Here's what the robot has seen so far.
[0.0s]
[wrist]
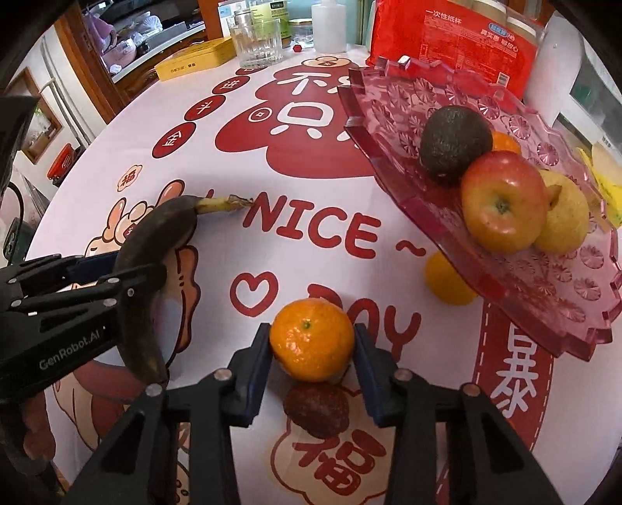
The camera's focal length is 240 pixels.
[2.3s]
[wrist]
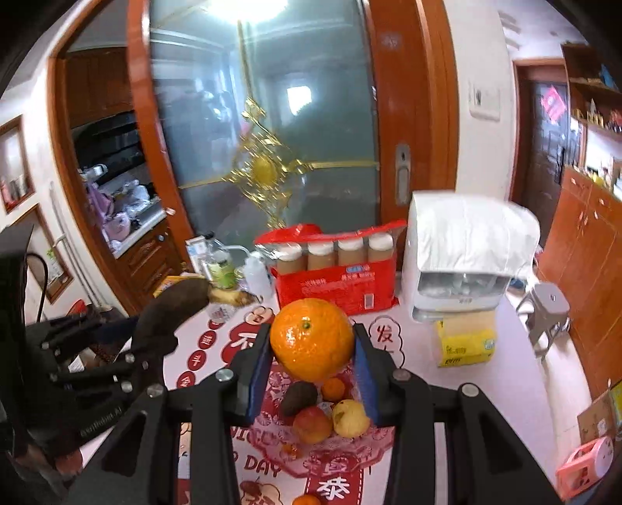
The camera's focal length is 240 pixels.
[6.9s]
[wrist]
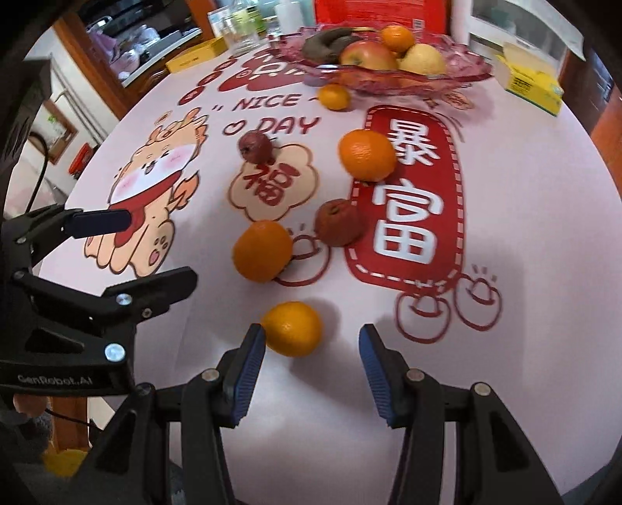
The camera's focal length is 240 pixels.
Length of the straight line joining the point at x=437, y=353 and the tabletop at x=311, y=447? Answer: 99 millimetres
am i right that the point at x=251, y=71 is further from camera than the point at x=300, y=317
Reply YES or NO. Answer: YES
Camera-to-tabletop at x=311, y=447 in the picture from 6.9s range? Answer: 118 millimetres
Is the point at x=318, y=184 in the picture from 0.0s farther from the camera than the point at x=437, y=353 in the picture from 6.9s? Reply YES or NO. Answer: YES
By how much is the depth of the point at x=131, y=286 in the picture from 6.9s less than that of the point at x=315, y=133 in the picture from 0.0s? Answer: 110 millimetres
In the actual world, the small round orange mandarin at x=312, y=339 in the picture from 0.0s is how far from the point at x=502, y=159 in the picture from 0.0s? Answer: 149 millimetres
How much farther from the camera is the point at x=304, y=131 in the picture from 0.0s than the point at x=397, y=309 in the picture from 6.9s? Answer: 52 millimetres
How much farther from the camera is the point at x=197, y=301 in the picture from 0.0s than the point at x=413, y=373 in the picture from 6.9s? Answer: 62 millimetres
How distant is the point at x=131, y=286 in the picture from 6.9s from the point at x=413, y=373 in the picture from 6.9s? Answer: 120 millimetres
